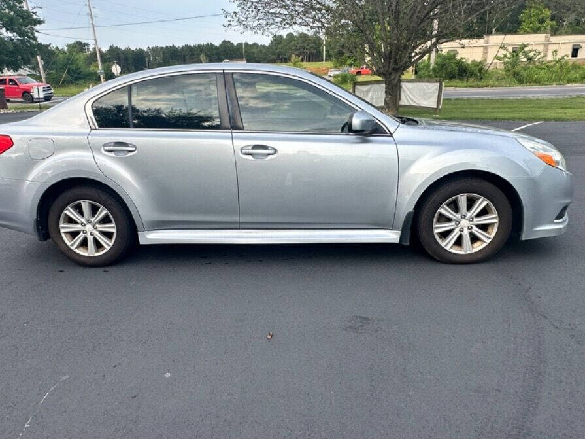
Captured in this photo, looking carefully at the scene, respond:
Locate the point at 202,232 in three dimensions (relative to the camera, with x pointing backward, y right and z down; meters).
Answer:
(-3.97, -0.77, 0.11)

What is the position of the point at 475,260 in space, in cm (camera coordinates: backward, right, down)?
(-403, 154, 34)

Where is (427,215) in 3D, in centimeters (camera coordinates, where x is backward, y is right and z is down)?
(-393, 112, -4)

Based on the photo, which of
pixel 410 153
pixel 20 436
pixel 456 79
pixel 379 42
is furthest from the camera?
pixel 456 79

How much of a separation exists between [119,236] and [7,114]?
74.1 ft

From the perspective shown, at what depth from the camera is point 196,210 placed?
12.9 ft

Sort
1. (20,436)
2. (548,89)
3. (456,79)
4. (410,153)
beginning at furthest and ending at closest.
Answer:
(456,79)
(548,89)
(410,153)
(20,436)

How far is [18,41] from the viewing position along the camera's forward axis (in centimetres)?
2461

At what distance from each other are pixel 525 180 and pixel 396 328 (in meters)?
1.79

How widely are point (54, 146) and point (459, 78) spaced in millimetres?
40782

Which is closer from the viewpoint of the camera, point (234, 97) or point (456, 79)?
point (234, 97)

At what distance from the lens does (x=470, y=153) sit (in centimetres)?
382

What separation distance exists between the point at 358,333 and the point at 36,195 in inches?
115

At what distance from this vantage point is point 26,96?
101 ft

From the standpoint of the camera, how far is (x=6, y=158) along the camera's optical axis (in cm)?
388

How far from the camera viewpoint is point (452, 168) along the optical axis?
3.81 meters

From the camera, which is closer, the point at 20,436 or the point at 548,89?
the point at 20,436

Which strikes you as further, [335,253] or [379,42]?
[379,42]

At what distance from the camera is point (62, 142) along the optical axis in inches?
151

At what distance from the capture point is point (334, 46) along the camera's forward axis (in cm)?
1574

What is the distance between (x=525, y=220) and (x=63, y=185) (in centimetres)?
394

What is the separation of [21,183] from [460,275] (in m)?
3.76

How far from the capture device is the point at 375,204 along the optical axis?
386 cm
